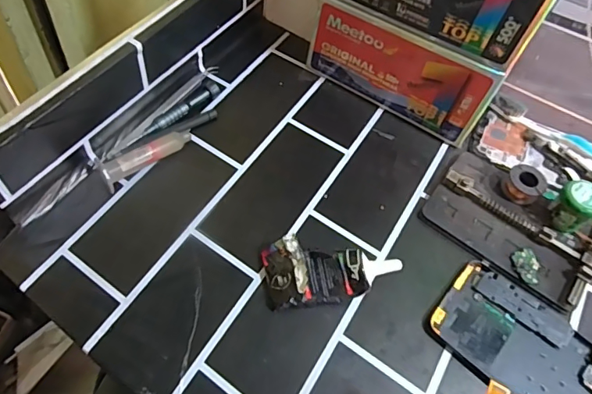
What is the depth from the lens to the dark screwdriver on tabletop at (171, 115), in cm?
45.1
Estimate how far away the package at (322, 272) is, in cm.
35.7
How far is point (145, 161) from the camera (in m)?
0.407
